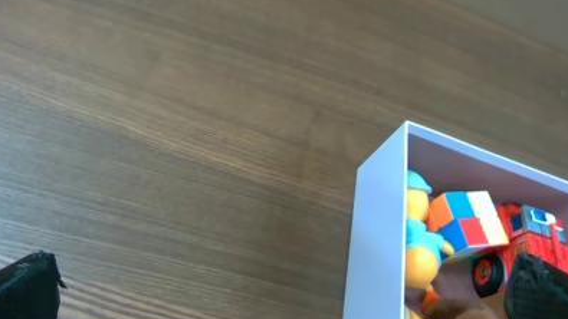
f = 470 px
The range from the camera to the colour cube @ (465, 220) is 15.7 inches.
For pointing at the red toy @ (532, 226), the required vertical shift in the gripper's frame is down.
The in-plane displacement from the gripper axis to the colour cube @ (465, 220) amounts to 6.0 inches to the right and 7.3 inches down.
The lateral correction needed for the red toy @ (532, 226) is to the right.
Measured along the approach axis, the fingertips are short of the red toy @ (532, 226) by 9.6 inches.
